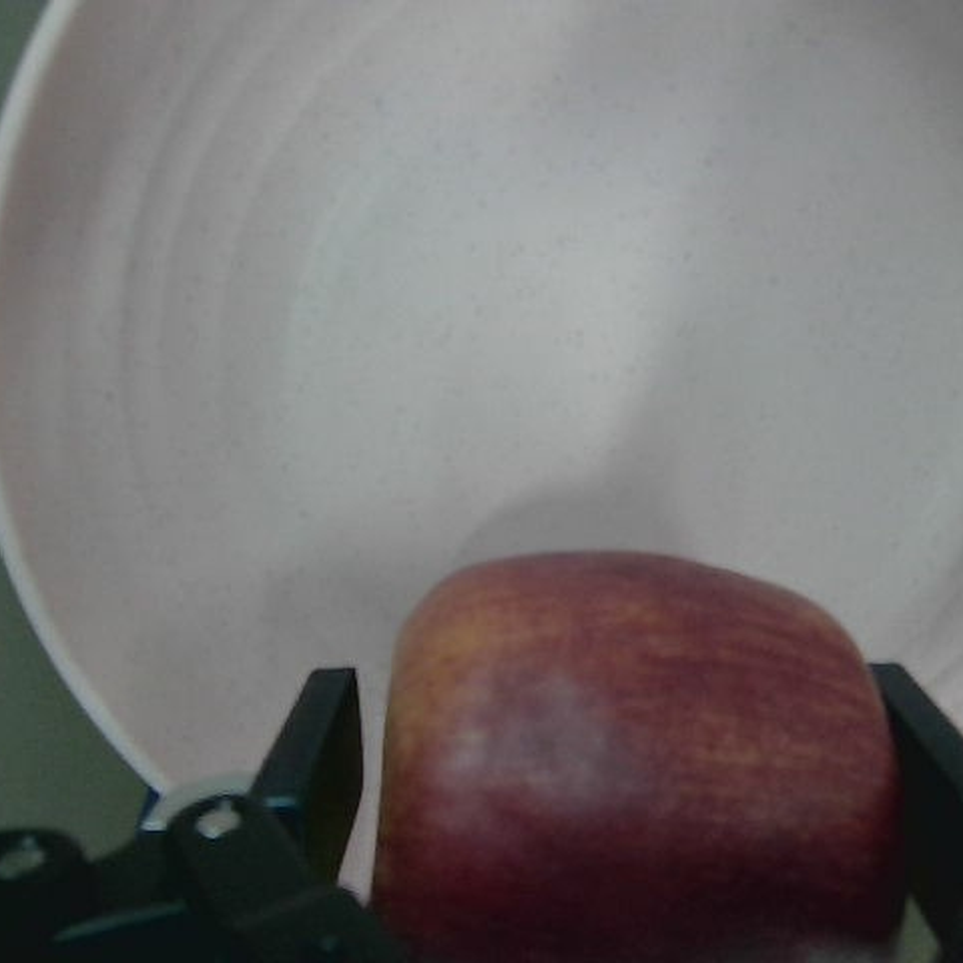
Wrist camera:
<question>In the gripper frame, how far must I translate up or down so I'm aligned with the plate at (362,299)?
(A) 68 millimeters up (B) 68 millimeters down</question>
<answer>A</answer>
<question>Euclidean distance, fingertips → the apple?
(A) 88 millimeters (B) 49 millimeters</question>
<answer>B</answer>
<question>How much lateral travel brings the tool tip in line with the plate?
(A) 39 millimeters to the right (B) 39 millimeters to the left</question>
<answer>B</answer>
